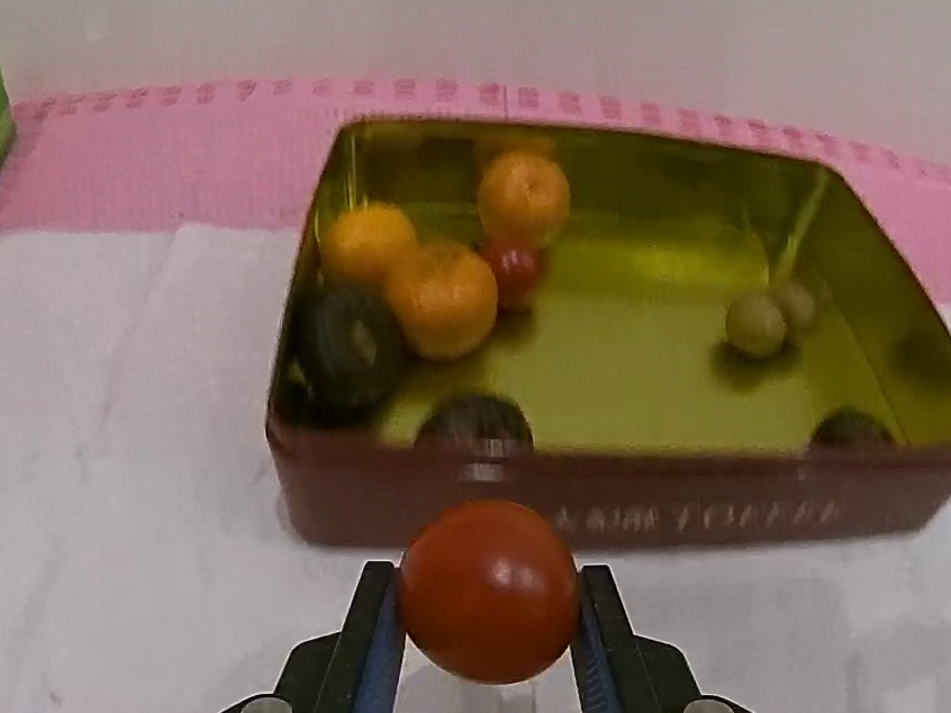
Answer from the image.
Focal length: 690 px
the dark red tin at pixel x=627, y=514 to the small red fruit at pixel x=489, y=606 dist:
0.099 m
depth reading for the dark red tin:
0.193 m
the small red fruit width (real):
0.029 m
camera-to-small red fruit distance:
0.102 m
